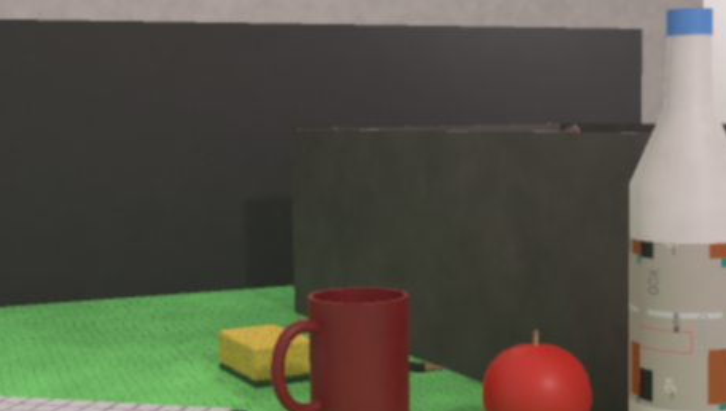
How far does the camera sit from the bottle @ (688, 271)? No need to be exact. 28 inches
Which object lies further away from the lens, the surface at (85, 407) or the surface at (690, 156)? the surface at (85, 407)
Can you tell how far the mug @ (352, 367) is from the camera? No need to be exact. 31 inches
